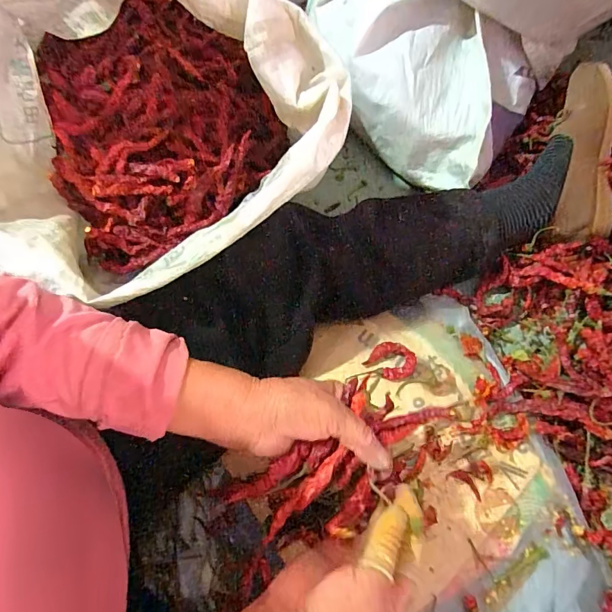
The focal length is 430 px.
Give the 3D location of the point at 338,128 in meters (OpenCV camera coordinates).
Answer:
(0.029, -0.155, 0.371)

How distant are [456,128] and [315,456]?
1.502 feet

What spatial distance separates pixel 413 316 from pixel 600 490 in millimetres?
257

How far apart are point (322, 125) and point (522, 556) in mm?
426

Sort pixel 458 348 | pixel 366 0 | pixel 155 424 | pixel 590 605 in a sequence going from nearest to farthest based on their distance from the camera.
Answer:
pixel 155 424 < pixel 590 605 < pixel 458 348 < pixel 366 0

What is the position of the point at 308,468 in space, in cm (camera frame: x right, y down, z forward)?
(0.2, 12.4, 32.5)

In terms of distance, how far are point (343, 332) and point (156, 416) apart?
0.24 metres

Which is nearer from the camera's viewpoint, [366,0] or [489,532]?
[489,532]

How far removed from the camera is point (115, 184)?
447 millimetres

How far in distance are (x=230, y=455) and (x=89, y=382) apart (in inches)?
7.74

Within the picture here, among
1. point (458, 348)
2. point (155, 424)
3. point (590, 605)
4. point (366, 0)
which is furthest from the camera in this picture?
point (366, 0)

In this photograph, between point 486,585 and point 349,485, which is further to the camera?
point 486,585

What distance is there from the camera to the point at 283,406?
1.023ft

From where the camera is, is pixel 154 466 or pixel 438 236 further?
pixel 438 236

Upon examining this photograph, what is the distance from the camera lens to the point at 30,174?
1.516 feet

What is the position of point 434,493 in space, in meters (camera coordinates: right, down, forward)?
(0.122, 0.179, 0.408)

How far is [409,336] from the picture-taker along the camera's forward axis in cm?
49.3

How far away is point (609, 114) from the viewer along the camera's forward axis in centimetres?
51.8

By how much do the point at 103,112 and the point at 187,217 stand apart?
0.16 metres

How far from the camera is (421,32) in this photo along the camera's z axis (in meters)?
0.56

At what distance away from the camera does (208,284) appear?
0.41 m

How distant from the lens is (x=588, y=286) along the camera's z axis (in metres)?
0.50

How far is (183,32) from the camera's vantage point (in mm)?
554
